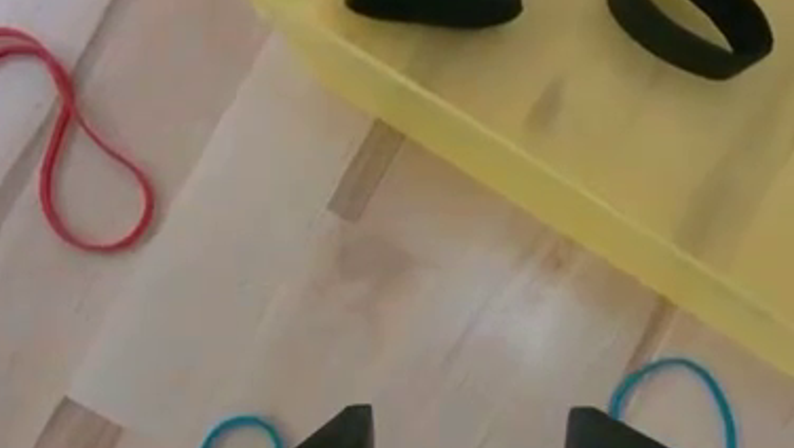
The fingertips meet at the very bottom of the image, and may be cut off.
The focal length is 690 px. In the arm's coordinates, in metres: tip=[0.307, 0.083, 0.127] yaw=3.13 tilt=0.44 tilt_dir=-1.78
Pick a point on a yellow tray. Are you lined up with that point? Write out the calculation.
Yellow tray: pixel (788, 191)
Where the gripper would land: (411, 404)
Gap right in the picture ≈ 0.133 m
Gap up in the picture ≈ 0.073 m
Picture right, in the arm's axes = (cos(yaw), sin(yaw)) = (cos(3.13), sin(3.13)) = (-1.000, 0.012)
Picture up, in the arm's axes = (-sin(yaw), cos(yaw)) = (-0.012, -1.000)
Move = gap right * picture right + gap up * picture up = 0.133 * (-1.000, 0.012) + 0.073 * (-0.012, -1.000) = (-0.134, -0.071) m
New position = tip + move = (0.307, 0.083) + (-0.134, -0.071) = (0.173, 0.012) m
Length of the move = sqrt((-0.134)^2 + (-0.071)^2) = 0.152 m
Lined up (within 0.02 m)? 0.152 >= 0.02, so no
